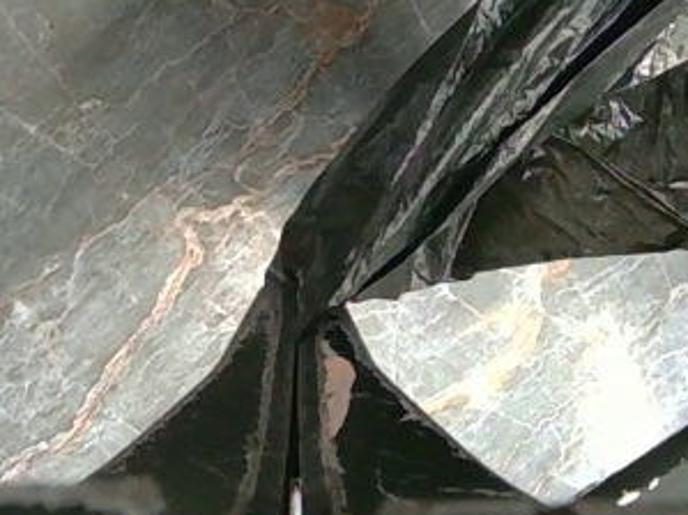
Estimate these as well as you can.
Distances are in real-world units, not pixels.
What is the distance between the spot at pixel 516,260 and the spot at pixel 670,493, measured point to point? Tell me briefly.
0.150 m
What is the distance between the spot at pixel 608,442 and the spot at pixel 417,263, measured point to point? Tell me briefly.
0.135 m
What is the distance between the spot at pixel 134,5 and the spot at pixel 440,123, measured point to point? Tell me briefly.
0.065 m
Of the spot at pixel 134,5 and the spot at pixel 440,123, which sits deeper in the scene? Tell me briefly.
Looks like the spot at pixel 134,5.
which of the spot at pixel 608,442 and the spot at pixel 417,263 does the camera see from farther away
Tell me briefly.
Farther: the spot at pixel 608,442
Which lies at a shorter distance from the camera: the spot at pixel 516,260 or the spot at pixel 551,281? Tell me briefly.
That would be the spot at pixel 516,260.
